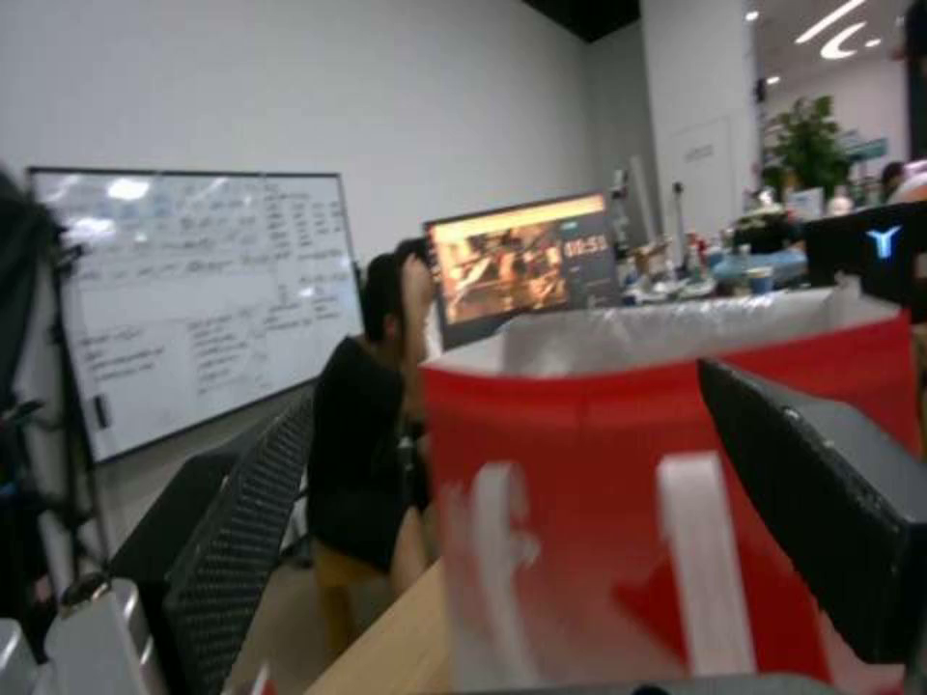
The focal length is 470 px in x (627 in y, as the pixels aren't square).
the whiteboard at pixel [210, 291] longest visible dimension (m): 1.46
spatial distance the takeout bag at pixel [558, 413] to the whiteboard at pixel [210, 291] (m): 2.41
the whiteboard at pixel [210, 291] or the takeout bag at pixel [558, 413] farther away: whiteboard
